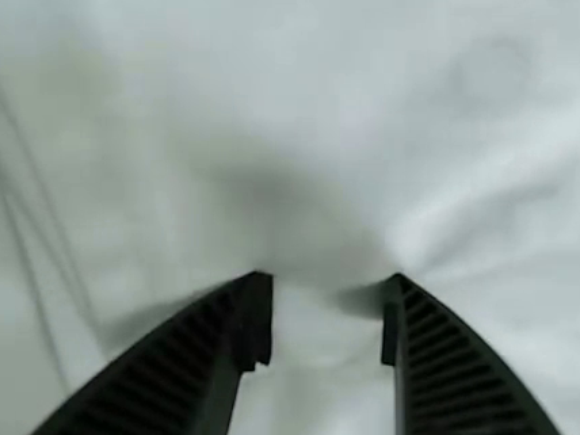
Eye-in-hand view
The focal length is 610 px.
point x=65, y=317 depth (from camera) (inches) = 6
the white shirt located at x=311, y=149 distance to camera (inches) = 5
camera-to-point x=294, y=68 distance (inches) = 5
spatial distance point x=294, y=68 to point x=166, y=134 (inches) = 1
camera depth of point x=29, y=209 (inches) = 5
